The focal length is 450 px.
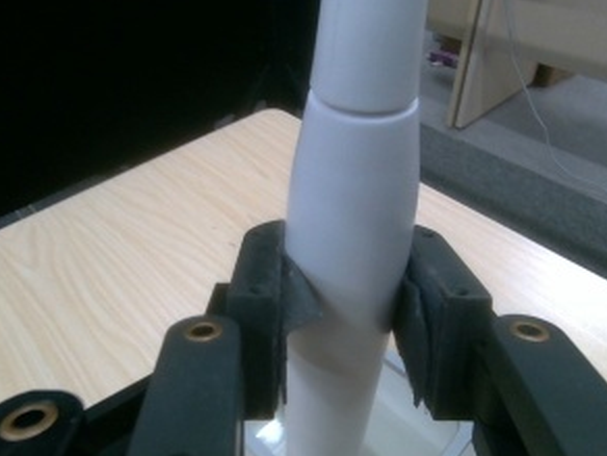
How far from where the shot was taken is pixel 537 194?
5.363 feet

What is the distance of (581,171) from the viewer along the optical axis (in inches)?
67.67

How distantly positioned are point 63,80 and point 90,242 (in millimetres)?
338

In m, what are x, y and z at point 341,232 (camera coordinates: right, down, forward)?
(0.007, 0.001, 0.084)

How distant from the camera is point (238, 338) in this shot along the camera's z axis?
0.226 ft

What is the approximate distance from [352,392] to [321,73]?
78 mm

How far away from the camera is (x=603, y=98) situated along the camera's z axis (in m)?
2.128

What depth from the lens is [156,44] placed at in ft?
2.408

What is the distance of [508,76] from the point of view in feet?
6.554

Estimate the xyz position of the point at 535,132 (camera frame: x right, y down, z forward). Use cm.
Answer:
(98.1, -40.5, 192.1)

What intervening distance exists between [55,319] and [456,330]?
0.383 m

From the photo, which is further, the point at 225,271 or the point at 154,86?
the point at 154,86

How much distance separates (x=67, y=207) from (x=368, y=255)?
18.77 inches

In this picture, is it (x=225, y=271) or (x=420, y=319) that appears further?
(x=225, y=271)

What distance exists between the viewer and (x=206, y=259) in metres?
0.417

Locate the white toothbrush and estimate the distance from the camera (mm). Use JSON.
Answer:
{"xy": [354, 228], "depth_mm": 83}

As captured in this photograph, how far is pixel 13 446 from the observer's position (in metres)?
0.053

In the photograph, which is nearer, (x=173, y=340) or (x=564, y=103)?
(x=173, y=340)
